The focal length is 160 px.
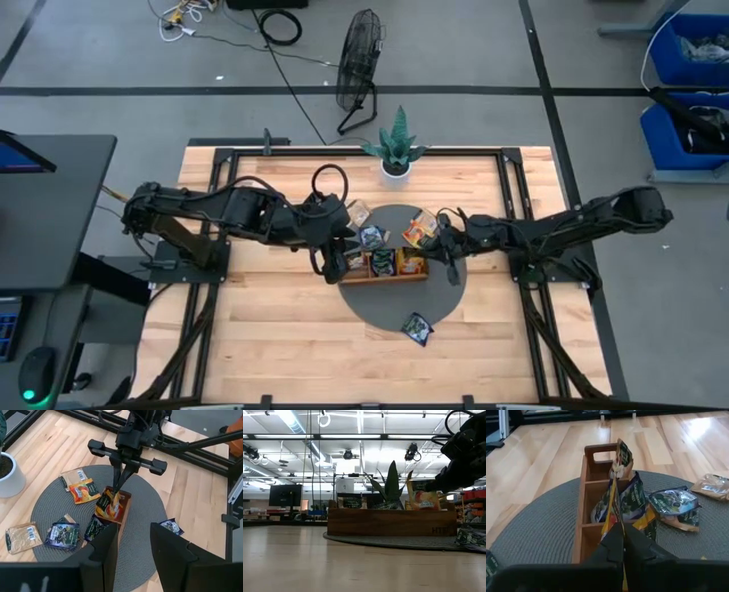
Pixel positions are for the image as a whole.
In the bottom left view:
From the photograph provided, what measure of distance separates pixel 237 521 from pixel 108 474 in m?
0.435

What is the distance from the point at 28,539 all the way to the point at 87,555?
391mm

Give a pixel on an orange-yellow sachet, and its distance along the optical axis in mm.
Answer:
(110, 507), 416 mm

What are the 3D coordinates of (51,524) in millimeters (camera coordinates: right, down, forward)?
(-180, 59, 417)

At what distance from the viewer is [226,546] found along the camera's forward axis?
47.6 centimetres

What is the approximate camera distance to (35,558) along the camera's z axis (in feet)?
1.236

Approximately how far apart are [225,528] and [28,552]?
555mm

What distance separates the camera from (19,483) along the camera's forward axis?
427mm

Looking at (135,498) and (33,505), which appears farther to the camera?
(135,498)

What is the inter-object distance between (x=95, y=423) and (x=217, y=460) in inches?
18.65

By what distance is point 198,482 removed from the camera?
0.570 metres

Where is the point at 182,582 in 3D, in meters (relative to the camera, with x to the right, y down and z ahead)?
(0.024, 0.032, 0.064)

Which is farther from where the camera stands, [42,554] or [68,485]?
[68,485]

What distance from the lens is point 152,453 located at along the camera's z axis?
595 mm

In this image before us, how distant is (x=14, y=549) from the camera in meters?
0.375

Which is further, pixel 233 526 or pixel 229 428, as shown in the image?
pixel 229 428

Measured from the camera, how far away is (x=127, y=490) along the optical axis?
0.504 metres

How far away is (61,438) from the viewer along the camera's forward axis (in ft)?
1.818
